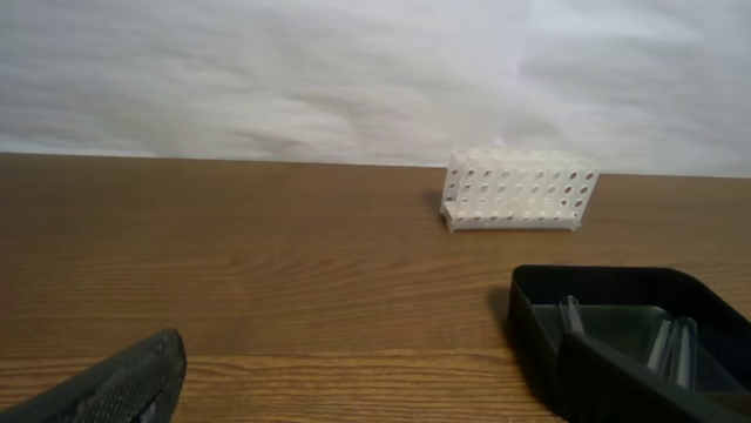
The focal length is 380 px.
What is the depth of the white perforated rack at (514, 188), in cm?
47.4
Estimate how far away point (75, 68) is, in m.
0.54
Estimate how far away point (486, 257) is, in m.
0.44
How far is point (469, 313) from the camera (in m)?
0.36
